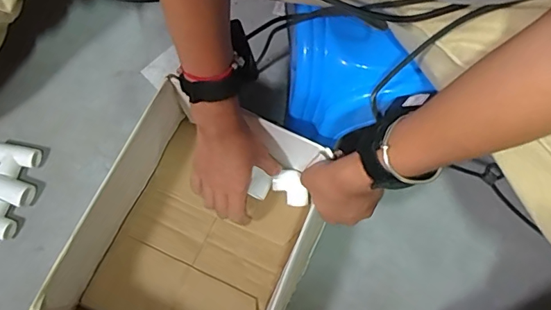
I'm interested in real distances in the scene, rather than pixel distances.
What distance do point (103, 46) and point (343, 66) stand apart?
374 mm

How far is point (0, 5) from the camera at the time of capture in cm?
46.4

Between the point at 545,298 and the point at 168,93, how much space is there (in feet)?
1.65

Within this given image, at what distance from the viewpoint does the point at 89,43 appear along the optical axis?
0.67m

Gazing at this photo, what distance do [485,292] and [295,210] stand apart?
0.796 ft

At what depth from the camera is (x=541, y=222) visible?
0.34 meters

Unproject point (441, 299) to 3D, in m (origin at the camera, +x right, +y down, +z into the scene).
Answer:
(0.197, 0.172, 0.587)

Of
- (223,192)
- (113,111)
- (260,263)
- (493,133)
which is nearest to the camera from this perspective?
(493,133)

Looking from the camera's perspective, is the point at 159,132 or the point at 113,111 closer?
the point at 159,132

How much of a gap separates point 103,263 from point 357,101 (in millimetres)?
357

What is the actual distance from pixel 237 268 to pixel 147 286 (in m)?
0.11

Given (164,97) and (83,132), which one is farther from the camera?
(83,132)

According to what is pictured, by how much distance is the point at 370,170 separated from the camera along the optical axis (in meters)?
0.39

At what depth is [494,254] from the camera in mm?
600

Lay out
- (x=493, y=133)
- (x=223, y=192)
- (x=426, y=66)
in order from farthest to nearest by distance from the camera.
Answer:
1. (x=223, y=192)
2. (x=426, y=66)
3. (x=493, y=133)

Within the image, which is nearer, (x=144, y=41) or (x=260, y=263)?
(x=260, y=263)

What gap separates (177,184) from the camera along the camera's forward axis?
24.10 inches

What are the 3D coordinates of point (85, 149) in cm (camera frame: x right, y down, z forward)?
(-26.1, -0.8, 63.0)

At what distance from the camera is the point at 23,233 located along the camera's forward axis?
595 millimetres

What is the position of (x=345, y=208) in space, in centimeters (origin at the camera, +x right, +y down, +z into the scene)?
(6.9, 5.2, 47.3)

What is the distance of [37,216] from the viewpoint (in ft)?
1.98

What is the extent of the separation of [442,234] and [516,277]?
9.5cm

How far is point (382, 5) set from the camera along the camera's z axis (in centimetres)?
39.9
